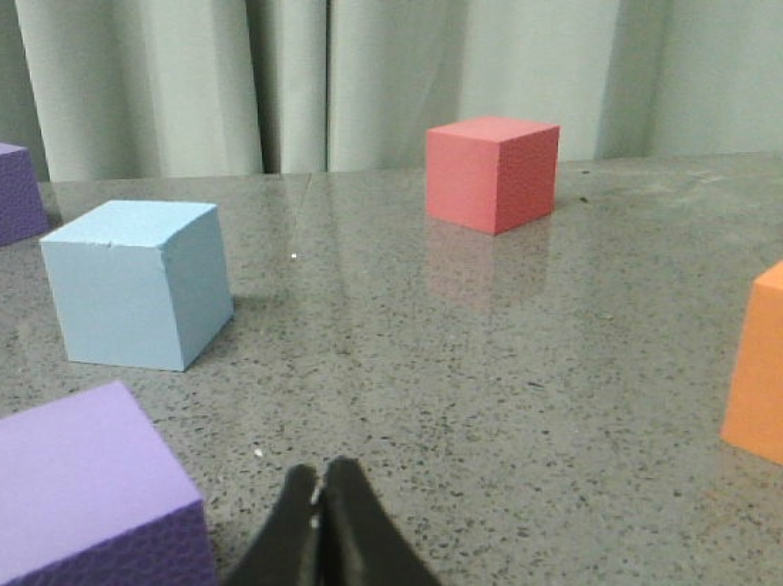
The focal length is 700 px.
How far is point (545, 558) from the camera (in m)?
0.207
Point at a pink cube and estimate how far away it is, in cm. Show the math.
Location: (490, 164)
Endpoints: (427, 170), (553, 180)
Span in pixels = √((553 − 427)² + (180 − 170)²) = 126 px
Physical span ≈ 8.2 cm
Distance = focal length × physical span ÷ span in pixels = 700 × 8.2 ÷ 126 = 45.6 cm
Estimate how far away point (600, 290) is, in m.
0.366
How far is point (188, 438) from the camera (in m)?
0.272
